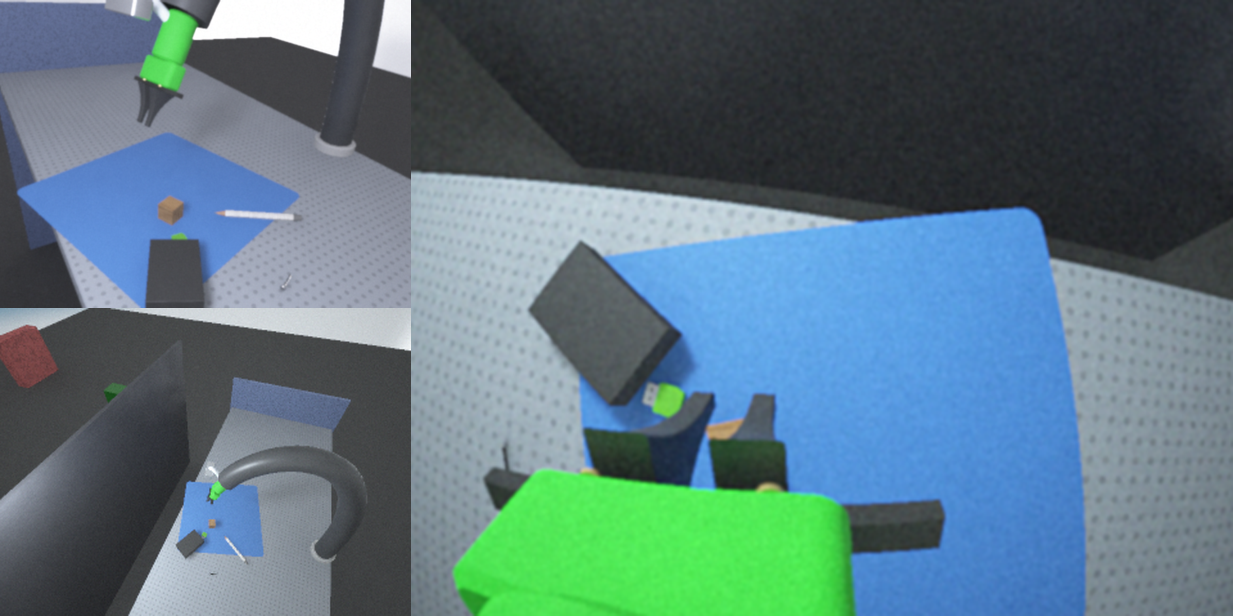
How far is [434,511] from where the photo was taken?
0.267 meters

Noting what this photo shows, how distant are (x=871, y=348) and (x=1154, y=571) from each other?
0.294m

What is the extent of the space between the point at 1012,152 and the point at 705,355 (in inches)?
27.22

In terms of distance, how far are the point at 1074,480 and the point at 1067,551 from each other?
52 millimetres

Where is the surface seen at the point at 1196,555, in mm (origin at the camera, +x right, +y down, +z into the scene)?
(304, 211, 236)

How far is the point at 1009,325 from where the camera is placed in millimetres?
282

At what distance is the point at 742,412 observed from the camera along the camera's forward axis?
0.912 ft

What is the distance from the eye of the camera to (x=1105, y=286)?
0.933 feet

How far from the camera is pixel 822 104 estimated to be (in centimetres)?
71.9

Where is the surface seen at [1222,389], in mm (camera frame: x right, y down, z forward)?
(331, 74, 262)

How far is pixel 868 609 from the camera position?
0.249m

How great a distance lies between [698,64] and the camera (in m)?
0.651

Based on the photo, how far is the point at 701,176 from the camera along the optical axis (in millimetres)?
1097

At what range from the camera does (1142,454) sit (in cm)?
25.9

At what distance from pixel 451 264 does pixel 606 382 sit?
224 mm

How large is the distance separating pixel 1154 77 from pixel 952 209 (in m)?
0.603

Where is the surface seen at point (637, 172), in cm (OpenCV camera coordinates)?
(-51.5, -36.8, 112.7)
